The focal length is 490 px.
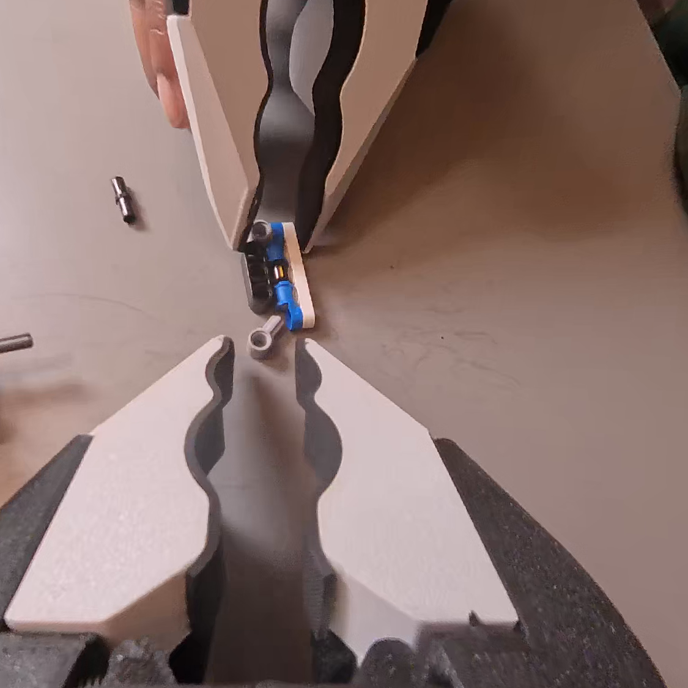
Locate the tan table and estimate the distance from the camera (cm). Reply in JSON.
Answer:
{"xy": [474, 374], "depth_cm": 18.2}

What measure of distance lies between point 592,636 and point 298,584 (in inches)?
3.64

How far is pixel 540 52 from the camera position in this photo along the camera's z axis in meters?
0.253

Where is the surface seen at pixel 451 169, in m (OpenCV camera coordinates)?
(0.038, -0.067, 0.214)

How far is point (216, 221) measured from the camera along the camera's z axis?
0.163 m

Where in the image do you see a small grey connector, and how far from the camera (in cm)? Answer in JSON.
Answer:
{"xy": [265, 337], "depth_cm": 16.1}

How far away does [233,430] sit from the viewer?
0.150 metres

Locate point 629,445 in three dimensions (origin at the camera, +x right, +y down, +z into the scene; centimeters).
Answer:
(9.6, 3.7, 18.8)

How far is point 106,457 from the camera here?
8.2 cm

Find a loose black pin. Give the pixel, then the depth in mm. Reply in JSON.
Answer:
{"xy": [124, 200], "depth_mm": 163}

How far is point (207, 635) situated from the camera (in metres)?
0.125

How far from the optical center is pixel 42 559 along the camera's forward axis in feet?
0.203

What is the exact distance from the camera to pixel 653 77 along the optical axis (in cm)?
26.6

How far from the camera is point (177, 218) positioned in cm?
17.2
